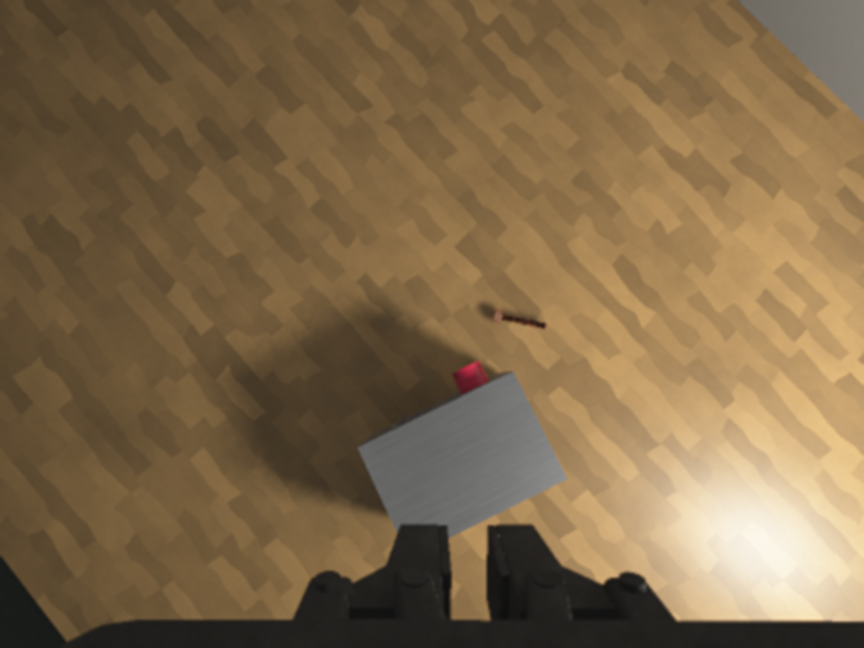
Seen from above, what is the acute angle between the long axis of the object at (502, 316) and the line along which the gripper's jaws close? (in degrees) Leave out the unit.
12

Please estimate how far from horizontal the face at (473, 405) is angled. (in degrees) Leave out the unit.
0

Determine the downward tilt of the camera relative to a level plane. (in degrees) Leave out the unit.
84

